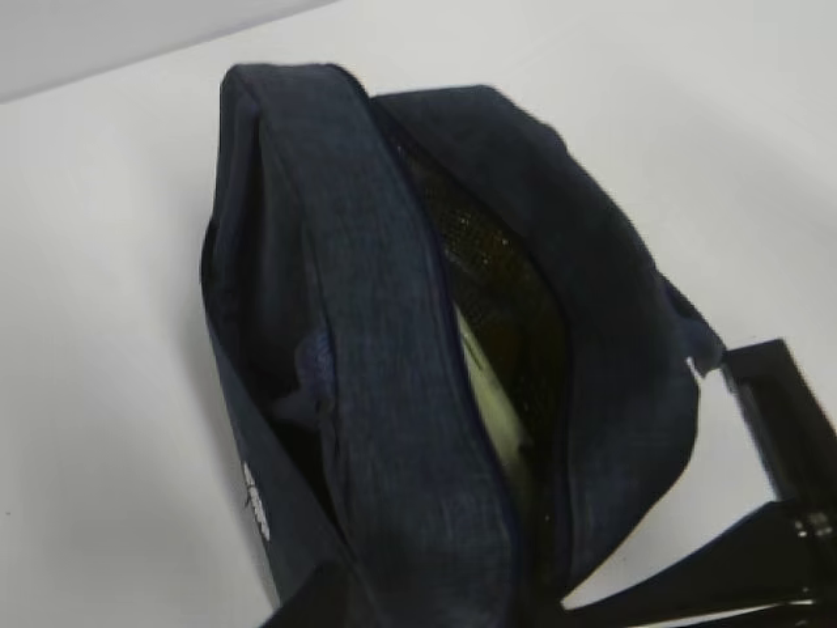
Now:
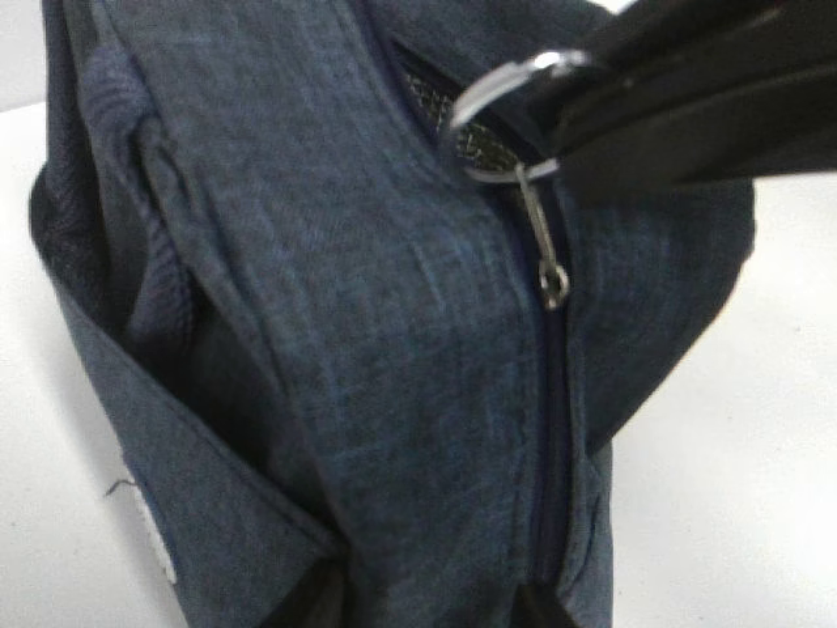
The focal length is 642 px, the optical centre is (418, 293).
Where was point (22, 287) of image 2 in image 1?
[150, 216]
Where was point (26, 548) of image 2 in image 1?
[174, 421]
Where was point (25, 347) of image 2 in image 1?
[158, 269]
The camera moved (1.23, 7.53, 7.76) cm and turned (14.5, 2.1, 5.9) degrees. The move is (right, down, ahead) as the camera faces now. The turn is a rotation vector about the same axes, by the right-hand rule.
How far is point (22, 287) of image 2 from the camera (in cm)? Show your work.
Same point in image 1: (150, 216)
Lens distortion: small
Corrected for the turn = (150, 216) rotated by (-14.5, -2.1, -5.9) degrees = (122, 409)
Disparity in y = 409 - 287 = 122 px
Pixels from centre = 409 - 293 = 116 px
Depth = (focal length * move down - pixels from centre * move ahead) / disparity = (642 * 7.53 - 116 * 7.76) / 122 = (4834.26 - 900.16) / 122 = 3934.1 / 122 = 32.2 cm
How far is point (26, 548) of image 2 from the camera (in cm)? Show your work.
Same point in image 1: (174, 421)
Lens distortion: small
Corrected for the turn = (174, 421) rotated by (-14.5, -2.1, -5.9) degrees = (147, 636)
Disparity in x = 147 - 26 = 121 px
Pixels from centre = 147 - 418 = -271 px
Depth = (focal length * move right - pixels from centre * move ahead) / disparity = (642 * 1.23 - (-271) * 7.76) / 121 = (789.66 - (-2102.96)) / 121 = 2892.62 / 121 = 23.9 cm
